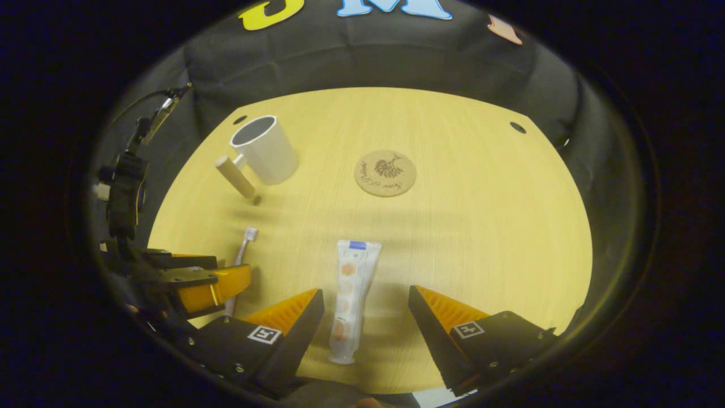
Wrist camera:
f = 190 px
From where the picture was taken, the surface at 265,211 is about 24.6 cm away.
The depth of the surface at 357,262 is 18.8 cm.
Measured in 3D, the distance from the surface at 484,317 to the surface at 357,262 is 14.1 cm.
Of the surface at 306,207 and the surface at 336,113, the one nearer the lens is the surface at 306,207.
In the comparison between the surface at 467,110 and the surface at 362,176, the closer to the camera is the surface at 362,176.
